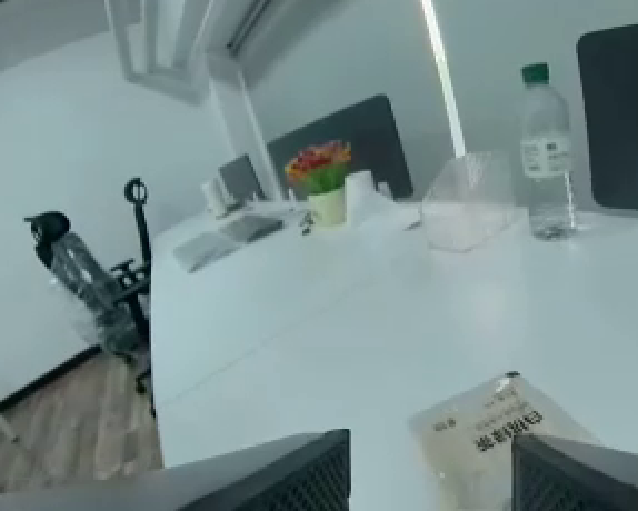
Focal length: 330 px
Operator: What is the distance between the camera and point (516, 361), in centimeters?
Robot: Approximately 21.5 cm.
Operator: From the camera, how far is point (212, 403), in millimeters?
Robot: Estimated at 325 mm.
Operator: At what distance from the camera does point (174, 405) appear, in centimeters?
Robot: 34.6 cm from the camera.
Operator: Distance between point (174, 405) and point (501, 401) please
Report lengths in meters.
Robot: It comes to 0.323 m.
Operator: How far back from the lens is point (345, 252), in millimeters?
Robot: The camera is 591 mm from point (345, 252).
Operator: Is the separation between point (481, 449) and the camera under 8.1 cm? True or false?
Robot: false
